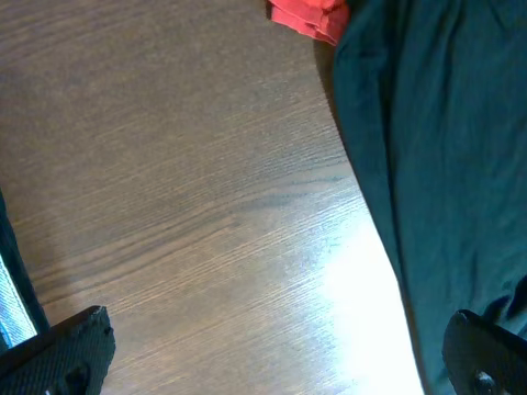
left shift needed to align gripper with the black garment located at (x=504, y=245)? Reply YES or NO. NO
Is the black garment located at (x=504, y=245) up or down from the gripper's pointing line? down
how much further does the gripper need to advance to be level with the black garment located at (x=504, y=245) 21.6 cm
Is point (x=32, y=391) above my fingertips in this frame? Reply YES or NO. NO
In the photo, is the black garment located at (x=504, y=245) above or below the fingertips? above
